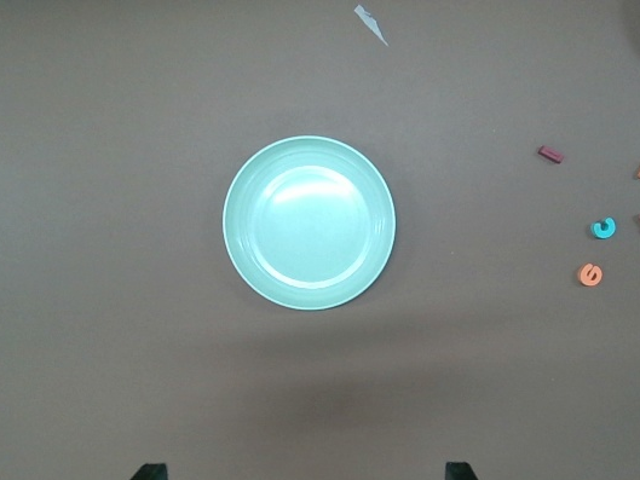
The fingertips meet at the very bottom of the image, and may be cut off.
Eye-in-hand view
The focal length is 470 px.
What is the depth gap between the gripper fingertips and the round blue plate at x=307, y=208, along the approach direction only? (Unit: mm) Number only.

400

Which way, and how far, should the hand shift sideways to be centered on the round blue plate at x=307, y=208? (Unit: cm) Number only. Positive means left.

+2.5

